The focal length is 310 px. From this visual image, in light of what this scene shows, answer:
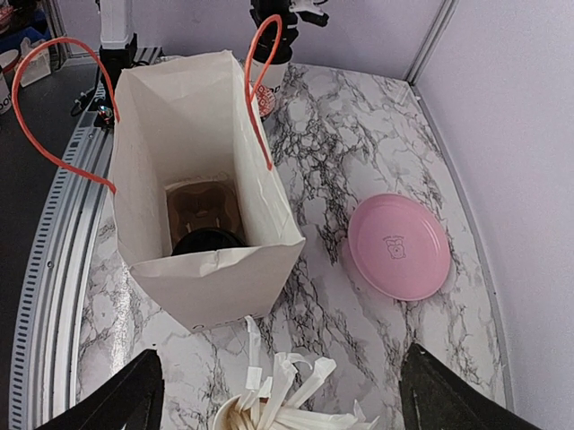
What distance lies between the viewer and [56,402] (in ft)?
0.99

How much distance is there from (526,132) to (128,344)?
29.86 inches

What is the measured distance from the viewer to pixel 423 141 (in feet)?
2.20

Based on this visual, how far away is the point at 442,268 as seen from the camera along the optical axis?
481mm

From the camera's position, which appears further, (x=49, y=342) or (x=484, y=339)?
(x=484, y=339)

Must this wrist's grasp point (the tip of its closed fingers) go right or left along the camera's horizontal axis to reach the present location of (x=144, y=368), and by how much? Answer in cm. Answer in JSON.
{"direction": "left", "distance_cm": 4.2}

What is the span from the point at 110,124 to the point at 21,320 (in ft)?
1.34

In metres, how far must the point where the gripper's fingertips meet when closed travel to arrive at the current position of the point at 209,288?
0.13

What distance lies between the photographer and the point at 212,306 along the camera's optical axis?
269 millimetres

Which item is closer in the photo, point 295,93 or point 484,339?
point 484,339

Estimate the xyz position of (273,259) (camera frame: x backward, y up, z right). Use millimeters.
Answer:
(-198, -30, -4)

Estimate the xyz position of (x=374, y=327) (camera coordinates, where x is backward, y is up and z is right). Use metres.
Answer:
(-0.436, -0.174, 0.144)

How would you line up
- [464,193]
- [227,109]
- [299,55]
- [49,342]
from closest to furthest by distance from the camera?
1. [227,109]
2. [49,342]
3. [464,193]
4. [299,55]

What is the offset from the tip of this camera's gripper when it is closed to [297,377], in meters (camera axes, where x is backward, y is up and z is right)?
(-0.288, -0.173, 0.023)

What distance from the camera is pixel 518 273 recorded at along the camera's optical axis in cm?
45.6

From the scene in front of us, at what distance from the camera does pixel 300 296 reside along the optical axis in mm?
446

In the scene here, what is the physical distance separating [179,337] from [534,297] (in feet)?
1.96

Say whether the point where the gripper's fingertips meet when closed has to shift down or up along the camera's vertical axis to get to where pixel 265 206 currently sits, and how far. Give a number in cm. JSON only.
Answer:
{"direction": "up", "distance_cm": 5.7}

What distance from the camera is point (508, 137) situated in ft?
1.62

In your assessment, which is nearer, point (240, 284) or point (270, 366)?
point (240, 284)

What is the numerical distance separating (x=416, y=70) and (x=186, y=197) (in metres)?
0.76

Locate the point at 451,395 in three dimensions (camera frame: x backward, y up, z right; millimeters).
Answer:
(-61, -47, 44)

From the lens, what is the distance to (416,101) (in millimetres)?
751

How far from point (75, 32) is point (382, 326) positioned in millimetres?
996

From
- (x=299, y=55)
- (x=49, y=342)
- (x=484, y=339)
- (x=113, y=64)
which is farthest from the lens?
(x=299, y=55)

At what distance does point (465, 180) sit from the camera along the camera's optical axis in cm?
62.6

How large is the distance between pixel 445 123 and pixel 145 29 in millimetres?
822
